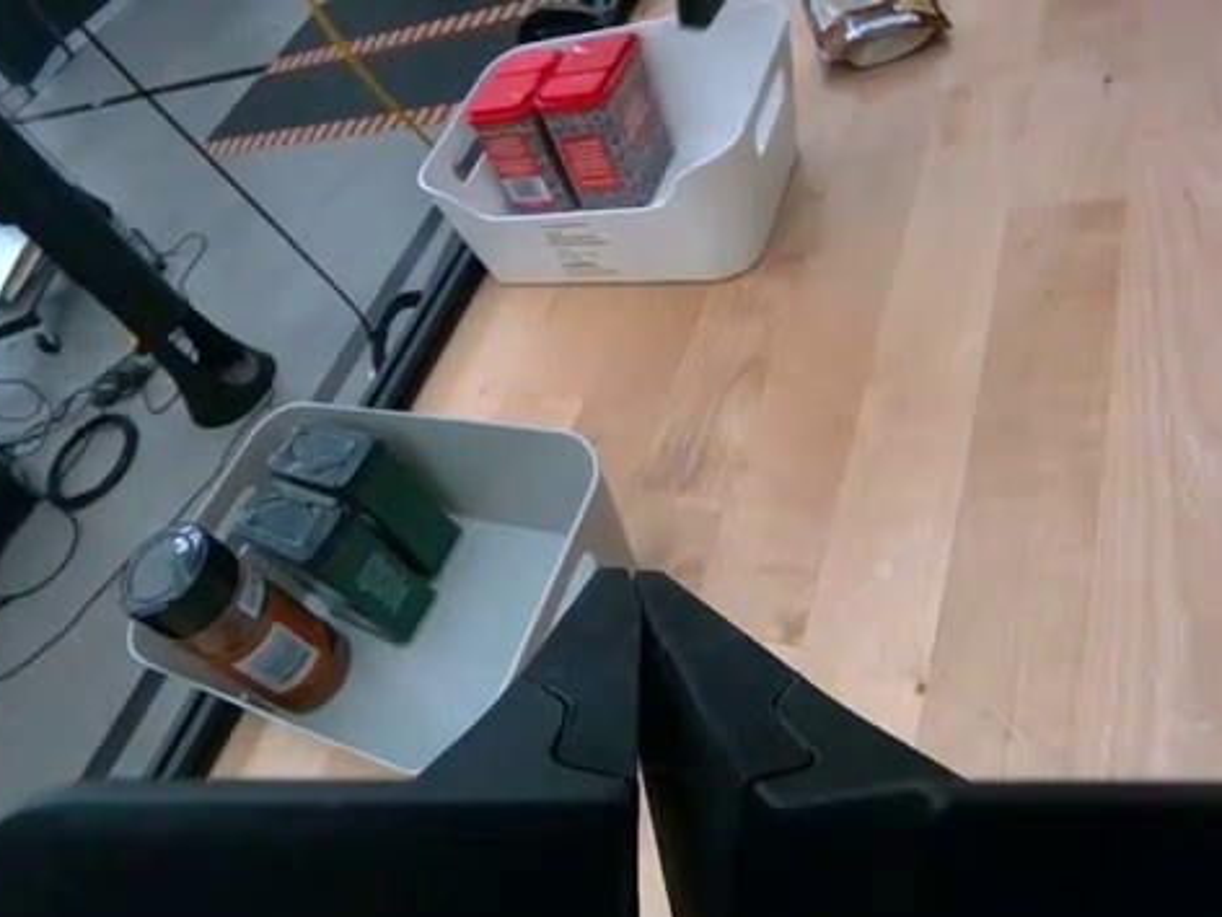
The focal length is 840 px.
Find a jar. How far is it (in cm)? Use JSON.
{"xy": [192, 591], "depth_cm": 32.5}
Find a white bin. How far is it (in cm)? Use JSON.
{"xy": [687, 237], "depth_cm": 43.5}
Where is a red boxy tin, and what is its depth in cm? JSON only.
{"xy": [596, 102], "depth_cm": 46.2}
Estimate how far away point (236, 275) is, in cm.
249.9
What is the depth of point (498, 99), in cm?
49.5
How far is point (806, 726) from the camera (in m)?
0.065
